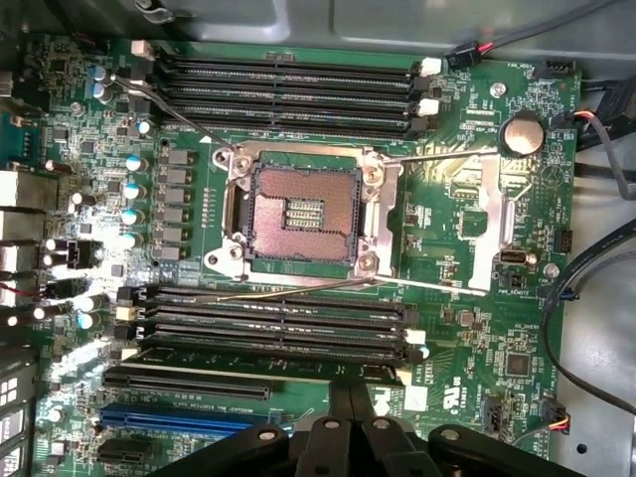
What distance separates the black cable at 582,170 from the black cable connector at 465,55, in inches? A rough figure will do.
4in
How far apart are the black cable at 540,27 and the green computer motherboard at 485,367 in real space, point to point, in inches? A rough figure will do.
7in
